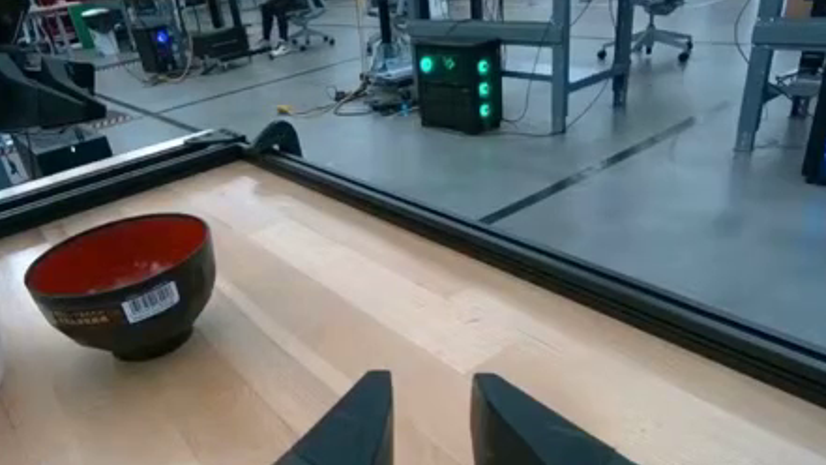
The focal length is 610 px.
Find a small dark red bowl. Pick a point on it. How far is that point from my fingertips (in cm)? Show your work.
Where the fingertips would meet: at (438, 406), depth ≈ 10.9 cm
Small dark red bowl: at (126, 314), depth ≈ 34.7 cm
Forward = object depth - fingertip depth = 34.7 - 10.9 = 23.8 cm
Right of the fingertips ≈ -15.7 cm
Down from the fingertips ≈ -1.3 cm
Total distance = sqrt(forward^2 + right^2 + down^2) = sqrt(23.8^2 + (-15.7)^2 + (-1.3)^2) = 28.5 cm
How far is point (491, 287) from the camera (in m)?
0.418
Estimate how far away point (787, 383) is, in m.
0.300
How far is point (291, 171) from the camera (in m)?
0.670
